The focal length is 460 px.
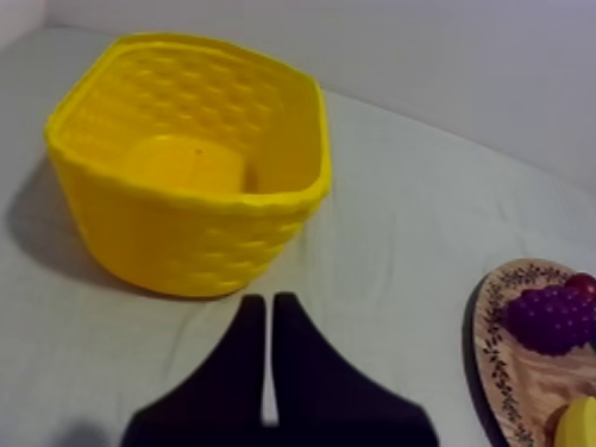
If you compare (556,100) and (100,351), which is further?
(556,100)

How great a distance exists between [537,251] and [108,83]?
53.0 centimetres

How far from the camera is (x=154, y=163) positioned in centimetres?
42.5

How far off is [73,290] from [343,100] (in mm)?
497

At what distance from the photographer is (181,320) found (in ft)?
1.07

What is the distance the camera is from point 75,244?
34.9cm

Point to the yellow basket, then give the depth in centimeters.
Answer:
(209, 238), 27.9 centimeters

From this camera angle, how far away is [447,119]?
0.69 metres

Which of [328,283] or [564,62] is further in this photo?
[564,62]

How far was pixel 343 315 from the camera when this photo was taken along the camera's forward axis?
380 mm

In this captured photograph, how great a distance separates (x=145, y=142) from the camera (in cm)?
43.6

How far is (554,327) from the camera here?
1.263 feet

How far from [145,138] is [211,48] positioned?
112 millimetres

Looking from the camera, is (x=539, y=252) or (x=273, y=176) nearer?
(x=273, y=176)

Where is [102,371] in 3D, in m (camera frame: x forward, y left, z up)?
(0.275, 0.129, -0.099)

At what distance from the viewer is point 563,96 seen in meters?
0.64

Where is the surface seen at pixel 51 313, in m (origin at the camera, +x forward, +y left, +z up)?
(0.294, 0.177, -0.065)

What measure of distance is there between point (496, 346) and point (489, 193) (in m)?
0.29
